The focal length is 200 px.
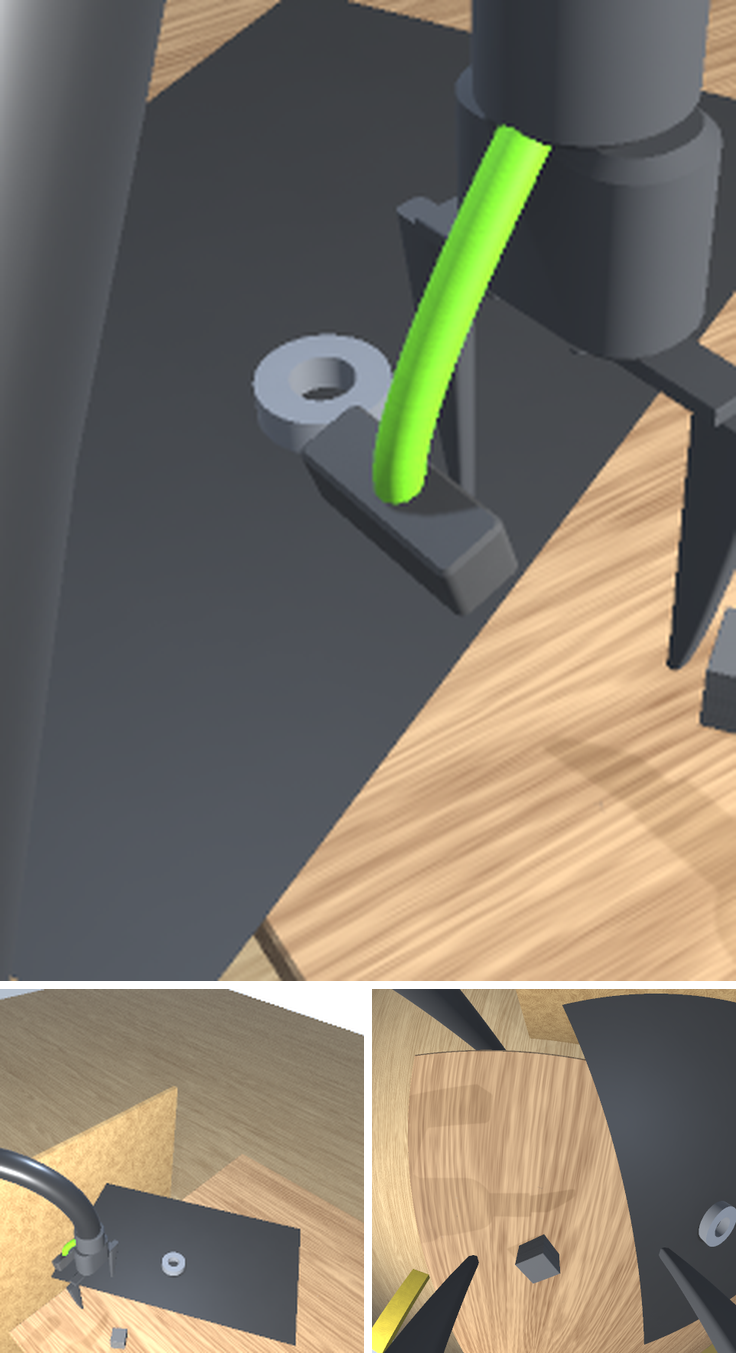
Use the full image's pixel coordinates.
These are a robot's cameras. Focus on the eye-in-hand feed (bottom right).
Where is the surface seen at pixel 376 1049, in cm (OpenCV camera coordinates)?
(-129.0, -88.8, 82.6)

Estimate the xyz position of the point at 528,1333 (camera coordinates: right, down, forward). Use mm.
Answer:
(-47, 300, 279)

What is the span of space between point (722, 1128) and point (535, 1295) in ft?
1.097

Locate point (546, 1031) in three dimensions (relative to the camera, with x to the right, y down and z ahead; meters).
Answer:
(-0.037, -0.668, 0.789)

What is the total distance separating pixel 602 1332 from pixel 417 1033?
162.2cm

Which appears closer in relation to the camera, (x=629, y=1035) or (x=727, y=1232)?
(x=629, y=1035)

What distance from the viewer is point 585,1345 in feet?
0.987

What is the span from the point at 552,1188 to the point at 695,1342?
2.566 ft

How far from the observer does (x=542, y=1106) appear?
17.4 centimetres

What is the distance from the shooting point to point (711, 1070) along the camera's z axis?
0.525 feet

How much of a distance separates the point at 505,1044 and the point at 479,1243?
1051mm

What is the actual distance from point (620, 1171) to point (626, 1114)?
2.22 inches

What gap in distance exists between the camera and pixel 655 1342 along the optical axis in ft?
1.069

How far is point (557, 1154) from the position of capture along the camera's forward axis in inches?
7.37

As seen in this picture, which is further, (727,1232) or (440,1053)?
(727,1232)

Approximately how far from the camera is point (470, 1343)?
304mm

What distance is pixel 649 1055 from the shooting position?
15.9cm

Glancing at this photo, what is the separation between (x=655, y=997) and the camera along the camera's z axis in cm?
13.7

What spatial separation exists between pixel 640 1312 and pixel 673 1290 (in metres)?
0.071

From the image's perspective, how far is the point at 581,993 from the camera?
43.9cm
